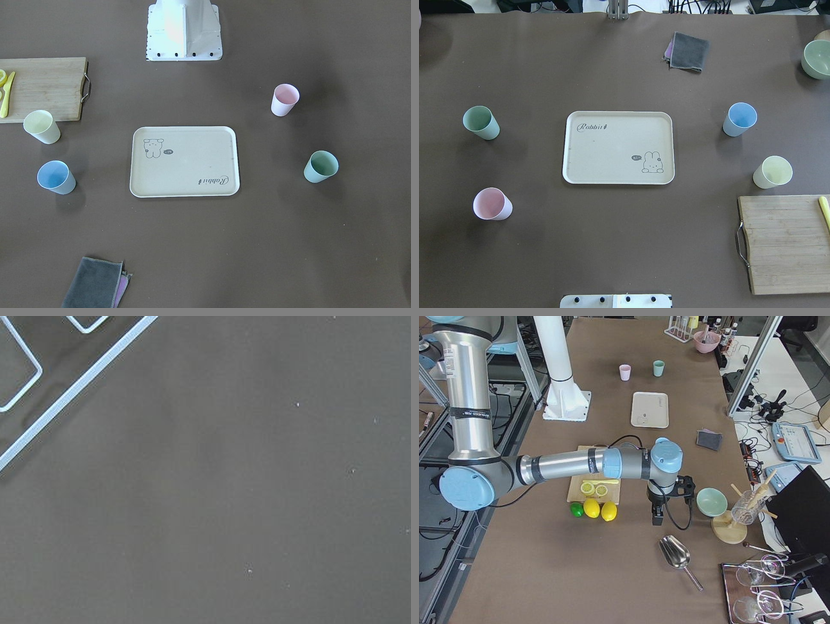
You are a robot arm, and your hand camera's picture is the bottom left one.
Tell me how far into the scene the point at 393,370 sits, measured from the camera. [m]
around 0.411 m
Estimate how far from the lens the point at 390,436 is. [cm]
around 40.3 cm
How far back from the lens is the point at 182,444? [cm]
around 40.9 cm
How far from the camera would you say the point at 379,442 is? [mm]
around 402 mm
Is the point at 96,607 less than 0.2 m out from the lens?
no
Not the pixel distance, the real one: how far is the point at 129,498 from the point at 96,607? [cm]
around 8.3 cm
